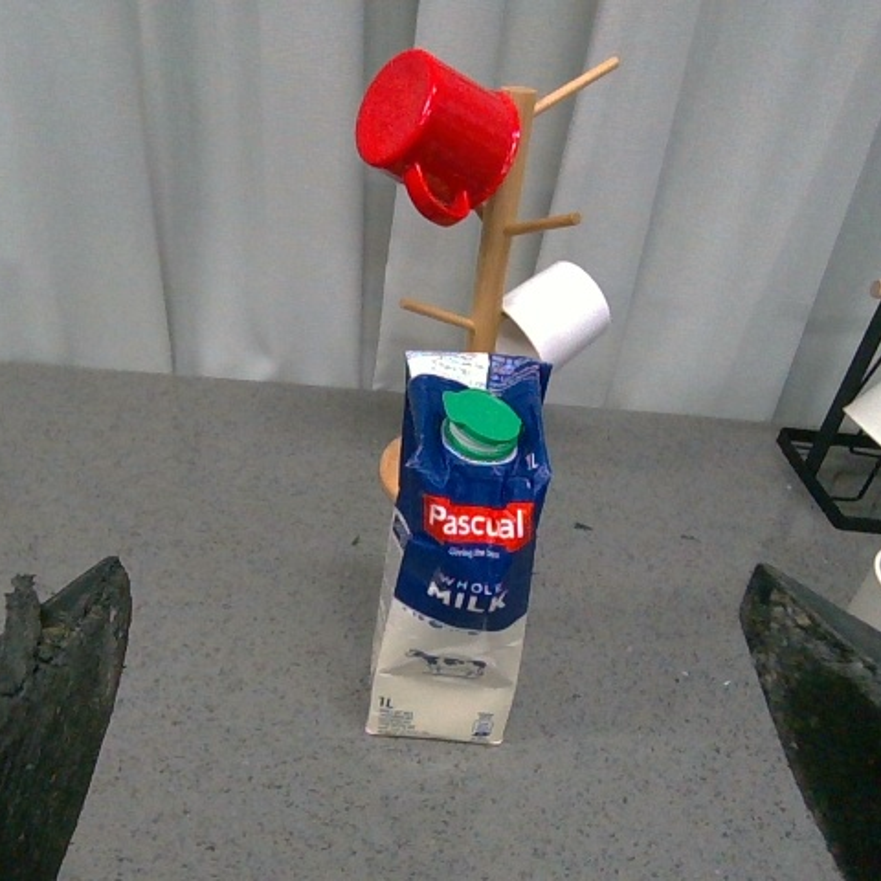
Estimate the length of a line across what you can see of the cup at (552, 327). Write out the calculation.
Actual size ≈ 6.4 cm
Edge pixels: (523, 283), (573, 357)
Apparent size = √((573 - 523)² + (357 - 283)²) = 89 px
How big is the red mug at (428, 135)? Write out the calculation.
Actual size ≈ 9.4 cm
Edge pixels: (362, 99), (504, 176)
Apparent size = √((504 - 362)² + (176 - 99)²) = 162 px
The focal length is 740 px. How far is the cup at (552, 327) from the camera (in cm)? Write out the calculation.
Depth = focal length × actual size / apparent size = 740 × 6.4 / 89 = 53.2 cm
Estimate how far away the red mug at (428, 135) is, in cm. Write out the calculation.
Depth = focal length × actual size / apparent size = 740 × 9.4 / 162 = 42.9 cm
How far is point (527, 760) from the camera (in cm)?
39.0
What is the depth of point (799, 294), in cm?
64.8
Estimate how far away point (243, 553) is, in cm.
51.1
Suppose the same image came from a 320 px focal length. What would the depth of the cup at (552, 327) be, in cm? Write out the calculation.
Depth = focal length × actual size / apparent size = 320 × 6.4 / 89 = 23.0 cm
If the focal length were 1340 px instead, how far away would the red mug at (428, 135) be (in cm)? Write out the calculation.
Depth = focal length × actual size / apparent size = 1340 × 9.4 / 162 = 77.8 cm
